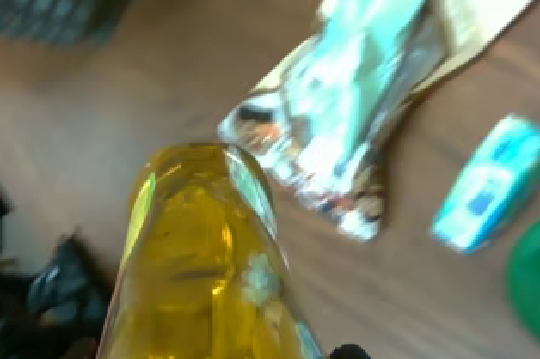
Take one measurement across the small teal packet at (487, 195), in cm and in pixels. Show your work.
Actual size ≈ 7.6 cm
Opposite edges: (453, 247), (534, 126)
Size in the image = sqrt((534 - 453)^2 + (247 - 126)^2) = 146 px
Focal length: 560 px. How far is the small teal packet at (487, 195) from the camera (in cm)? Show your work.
Distance from the camera = focal length * actual size / size in the image = 560 * 7.6 / 146 = 29.2 cm
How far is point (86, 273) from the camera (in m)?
0.576
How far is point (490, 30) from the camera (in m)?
0.340
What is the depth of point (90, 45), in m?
0.667
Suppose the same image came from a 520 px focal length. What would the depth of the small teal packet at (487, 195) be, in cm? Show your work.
Distance from the camera = focal length * actual size / size in the image = 520 * 7.6 / 146 = 27.1 cm
